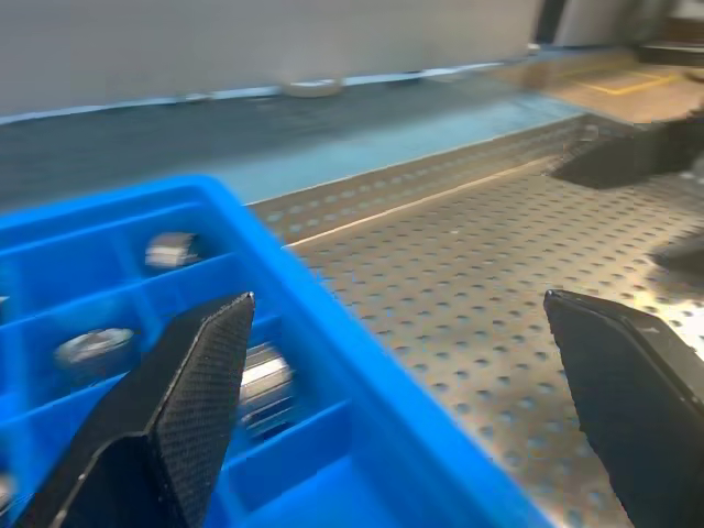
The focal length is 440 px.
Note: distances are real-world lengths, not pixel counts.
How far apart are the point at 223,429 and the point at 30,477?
10.2cm

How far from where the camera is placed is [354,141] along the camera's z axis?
47.8 cm

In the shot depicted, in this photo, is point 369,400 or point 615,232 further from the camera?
point 615,232

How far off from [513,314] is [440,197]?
15.0 cm

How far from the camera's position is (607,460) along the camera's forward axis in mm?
77

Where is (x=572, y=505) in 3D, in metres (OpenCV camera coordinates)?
(0.087, 0.095, 0.166)

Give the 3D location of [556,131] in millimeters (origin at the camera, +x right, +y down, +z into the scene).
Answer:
(210, -139, 437)

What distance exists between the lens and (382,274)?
29.0 cm

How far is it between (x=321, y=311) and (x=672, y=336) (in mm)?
125

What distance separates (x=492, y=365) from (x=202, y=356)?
185mm

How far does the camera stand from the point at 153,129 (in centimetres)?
50.1

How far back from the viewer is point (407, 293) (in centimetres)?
27.4

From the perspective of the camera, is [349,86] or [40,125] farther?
[349,86]

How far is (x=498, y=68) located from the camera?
0.77 m

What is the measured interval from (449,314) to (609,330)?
7.14 inches

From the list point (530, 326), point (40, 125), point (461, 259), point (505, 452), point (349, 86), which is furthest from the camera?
point (349, 86)

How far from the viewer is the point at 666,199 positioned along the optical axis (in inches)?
15.34

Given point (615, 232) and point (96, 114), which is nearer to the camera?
point (615, 232)

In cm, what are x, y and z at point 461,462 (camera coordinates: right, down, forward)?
(3.3, 5.9, 12.7)

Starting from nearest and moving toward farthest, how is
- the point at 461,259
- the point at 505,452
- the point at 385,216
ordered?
1. the point at 505,452
2. the point at 461,259
3. the point at 385,216

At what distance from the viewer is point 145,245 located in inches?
9.84

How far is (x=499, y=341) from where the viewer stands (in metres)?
0.24

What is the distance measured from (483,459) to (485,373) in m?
0.10
